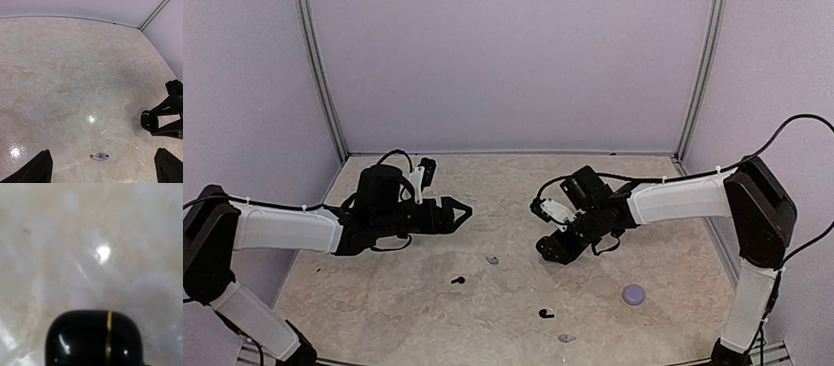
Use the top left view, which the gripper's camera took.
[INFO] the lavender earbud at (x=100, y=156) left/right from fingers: Left: 0.1 inches
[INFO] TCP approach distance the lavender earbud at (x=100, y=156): 3.6 inches
